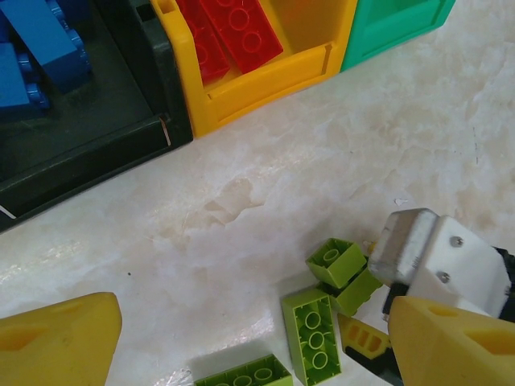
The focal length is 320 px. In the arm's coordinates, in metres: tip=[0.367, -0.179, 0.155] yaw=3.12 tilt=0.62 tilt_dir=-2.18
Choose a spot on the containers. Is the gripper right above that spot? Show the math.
Containers: pixel (257, 89)
Going straight down, the gripper lands at: (180, 253)
Offset right in the picture: about 0.039 m
Offset up in the picture: about 0.107 m
Picture right, in the arm's axes = (cos(yaw), sin(yaw)) = (cos(3.12), sin(3.12)) = (-1.000, 0.022)
Picture up, in the arm's axes = (-sin(yaw), cos(yaw)) = (-0.022, -1.000)
Move = offset right * picture right + offset up * picture up = 0.039 * (-1.000, 0.022) + 0.107 * (-0.022, -1.000) = (-0.041, -0.106) m
Goal = tip + move = (0.367, -0.179) + (-0.041, -0.106) = (0.326, -0.285) m
Distance to move = sqrt((-0.041)^2 + (-0.106)^2) = 0.114 m
Lined up (within 0.02 m)? 0.114 >= 0.02, so no
